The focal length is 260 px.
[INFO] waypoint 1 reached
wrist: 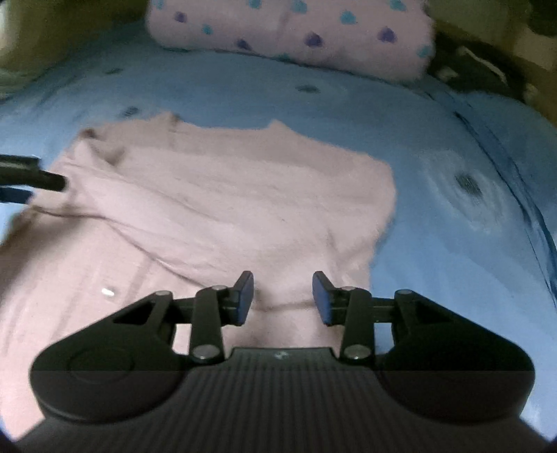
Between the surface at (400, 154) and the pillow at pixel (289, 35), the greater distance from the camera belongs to the pillow at pixel (289, 35).
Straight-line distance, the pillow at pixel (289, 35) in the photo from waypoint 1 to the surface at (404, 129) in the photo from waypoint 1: 38.7 centimeters.
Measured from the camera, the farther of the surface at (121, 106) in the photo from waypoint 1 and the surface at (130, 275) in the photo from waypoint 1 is the surface at (121, 106) in the photo from waypoint 1.
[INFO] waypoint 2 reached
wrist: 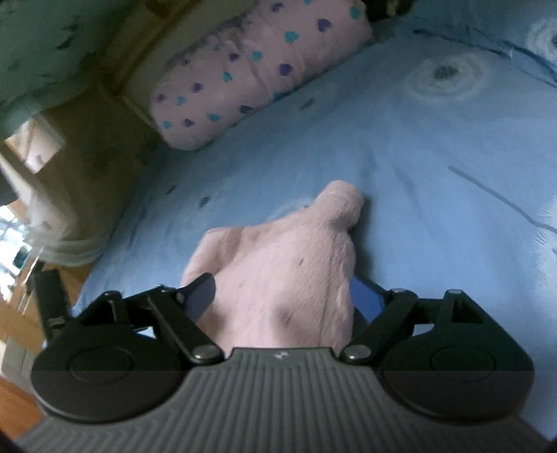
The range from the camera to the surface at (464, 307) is 7.1 centimeters.
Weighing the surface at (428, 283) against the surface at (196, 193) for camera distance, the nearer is the surface at (428, 283).
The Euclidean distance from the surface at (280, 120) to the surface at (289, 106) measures 7.4 centimeters.
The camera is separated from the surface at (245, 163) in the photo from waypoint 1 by 28.7 centimeters.
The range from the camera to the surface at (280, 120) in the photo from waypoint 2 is 67.0 centimeters.
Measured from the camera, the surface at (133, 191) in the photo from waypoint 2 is 129.0 centimeters away.
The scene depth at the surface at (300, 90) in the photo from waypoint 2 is 74.4 centimeters.
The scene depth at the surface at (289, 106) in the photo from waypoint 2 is 70.6 centimeters.
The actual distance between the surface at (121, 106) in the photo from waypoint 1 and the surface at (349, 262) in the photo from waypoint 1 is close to 50.2 centimeters.
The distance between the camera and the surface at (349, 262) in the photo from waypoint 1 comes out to 21.1 centimeters.
